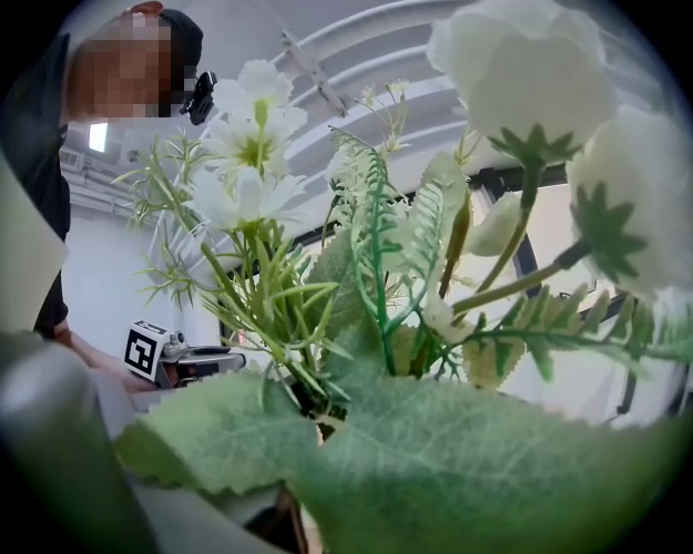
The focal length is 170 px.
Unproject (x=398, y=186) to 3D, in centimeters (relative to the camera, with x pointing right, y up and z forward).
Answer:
(22.9, 39.9, 66.6)

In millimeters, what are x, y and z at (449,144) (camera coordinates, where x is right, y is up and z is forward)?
(358, 462, 435)

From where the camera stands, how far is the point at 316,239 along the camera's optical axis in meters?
0.986

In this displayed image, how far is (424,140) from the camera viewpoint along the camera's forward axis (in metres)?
0.459

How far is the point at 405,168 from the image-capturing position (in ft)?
1.849

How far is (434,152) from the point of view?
0.471 metres

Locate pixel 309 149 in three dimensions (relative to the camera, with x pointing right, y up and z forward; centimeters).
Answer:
(-15.3, 53.0, 58.7)

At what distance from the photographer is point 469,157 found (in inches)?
18.98

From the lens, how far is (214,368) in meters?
0.184

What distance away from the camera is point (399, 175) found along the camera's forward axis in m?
0.597

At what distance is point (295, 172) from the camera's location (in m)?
0.686

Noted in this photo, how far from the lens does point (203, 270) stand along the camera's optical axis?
1.348 metres
